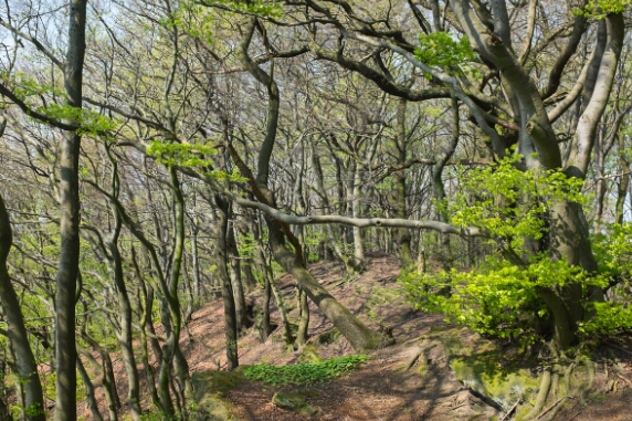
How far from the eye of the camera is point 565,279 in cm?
551

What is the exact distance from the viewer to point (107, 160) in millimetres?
11519

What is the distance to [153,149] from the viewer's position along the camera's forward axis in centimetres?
608

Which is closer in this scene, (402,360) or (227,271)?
(402,360)

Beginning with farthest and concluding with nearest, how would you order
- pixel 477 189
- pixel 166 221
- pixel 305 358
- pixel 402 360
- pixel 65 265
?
pixel 166 221 → pixel 305 358 → pixel 402 360 → pixel 65 265 → pixel 477 189

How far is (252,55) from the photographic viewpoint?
489 inches

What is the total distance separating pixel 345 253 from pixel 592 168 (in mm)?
8204

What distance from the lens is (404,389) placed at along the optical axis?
7.72 meters

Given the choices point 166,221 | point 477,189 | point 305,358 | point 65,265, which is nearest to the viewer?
point 477,189

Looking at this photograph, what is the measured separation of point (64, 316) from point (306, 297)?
6.37 m

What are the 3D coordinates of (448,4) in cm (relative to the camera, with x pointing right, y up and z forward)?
(251, 391, 926)

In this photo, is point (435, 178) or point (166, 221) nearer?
point (435, 178)

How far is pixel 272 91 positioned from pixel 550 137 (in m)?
5.02

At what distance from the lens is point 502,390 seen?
659 cm

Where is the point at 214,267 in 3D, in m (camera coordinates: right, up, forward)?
(-4.01, -2.28, 19.09)

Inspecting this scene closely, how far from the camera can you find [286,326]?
12.6 m

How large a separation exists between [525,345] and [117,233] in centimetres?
650

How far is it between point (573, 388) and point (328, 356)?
623 cm

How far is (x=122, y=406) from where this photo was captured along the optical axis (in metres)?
15.1

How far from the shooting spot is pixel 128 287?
15302 millimetres

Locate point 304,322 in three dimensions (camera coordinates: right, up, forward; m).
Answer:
(-0.30, -2.85, 12.35)

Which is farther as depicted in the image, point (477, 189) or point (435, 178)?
point (435, 178)

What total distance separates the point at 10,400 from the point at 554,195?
2141 centimetres
